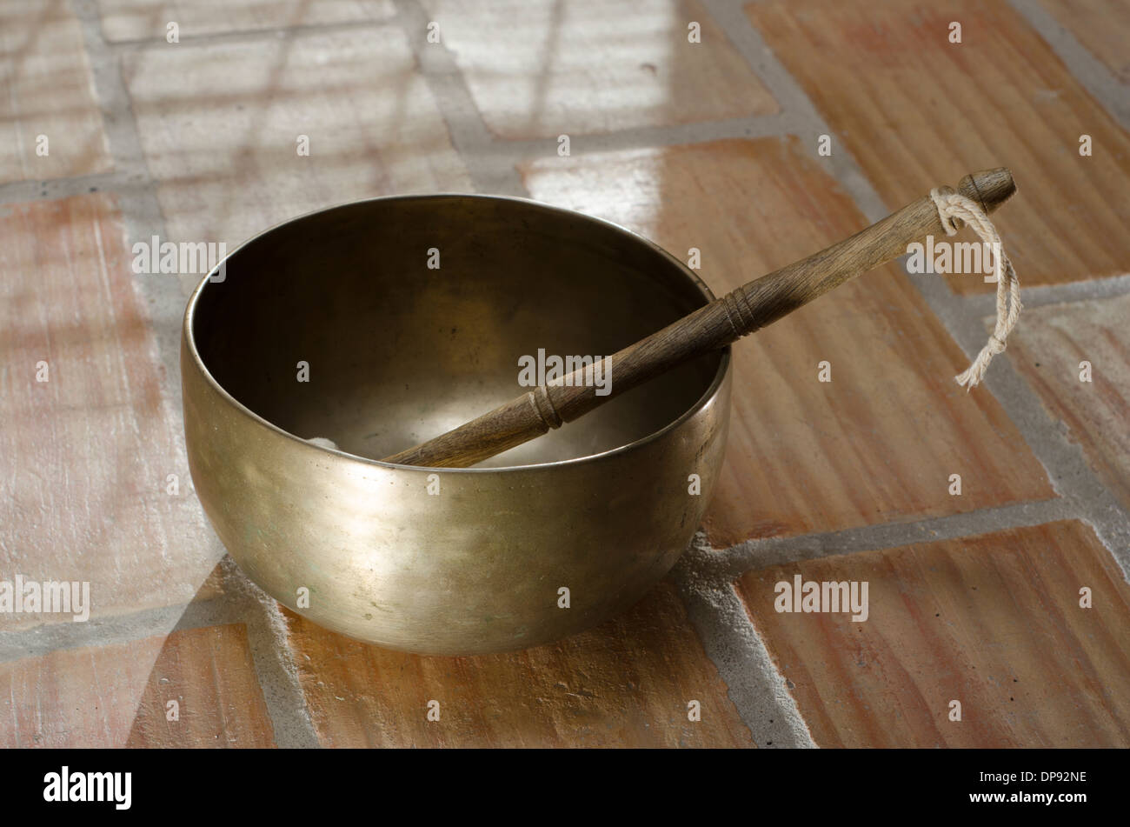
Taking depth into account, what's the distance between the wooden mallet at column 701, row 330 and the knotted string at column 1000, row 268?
110 mm

